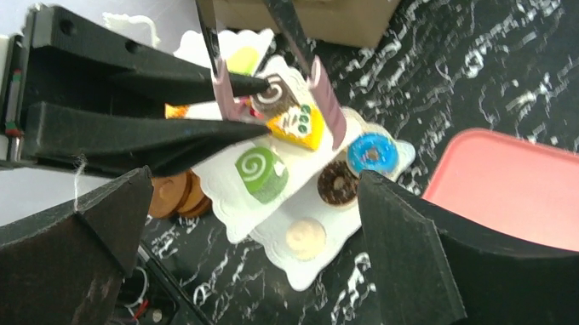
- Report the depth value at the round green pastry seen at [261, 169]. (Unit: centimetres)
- The round green pastry seen at [261, 169] sits about 42 centimetres away.
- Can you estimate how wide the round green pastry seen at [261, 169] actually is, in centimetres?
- Roughly 5 centimetres.
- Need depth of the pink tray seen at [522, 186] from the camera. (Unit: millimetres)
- Maybe 417 millimetres.
